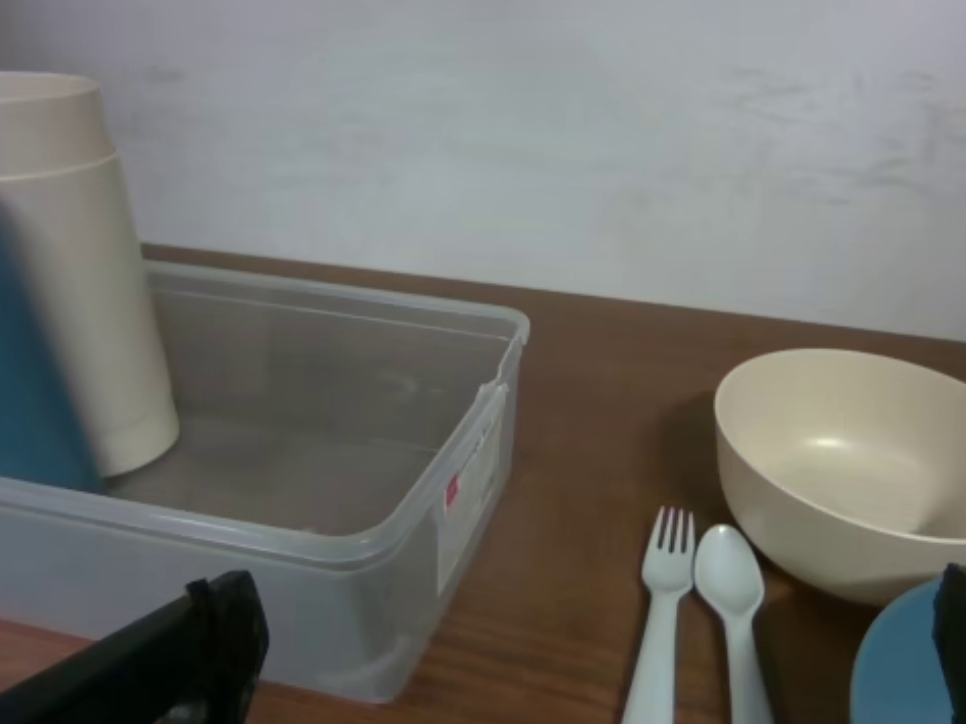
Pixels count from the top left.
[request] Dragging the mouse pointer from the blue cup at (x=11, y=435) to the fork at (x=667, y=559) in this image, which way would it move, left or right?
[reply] Right
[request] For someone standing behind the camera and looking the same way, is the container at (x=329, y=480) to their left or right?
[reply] Left
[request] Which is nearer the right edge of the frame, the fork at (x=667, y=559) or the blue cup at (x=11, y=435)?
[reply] The fork
